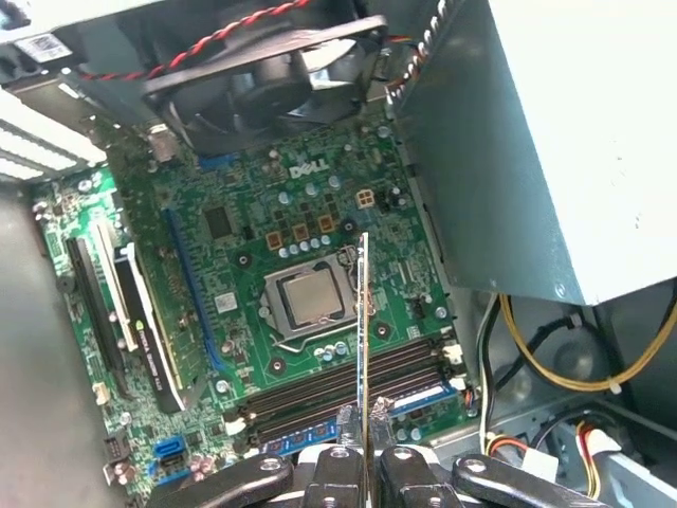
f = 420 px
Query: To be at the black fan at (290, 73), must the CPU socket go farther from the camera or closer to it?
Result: closer
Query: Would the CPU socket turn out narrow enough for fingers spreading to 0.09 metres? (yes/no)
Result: yes
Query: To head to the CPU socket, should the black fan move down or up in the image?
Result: down
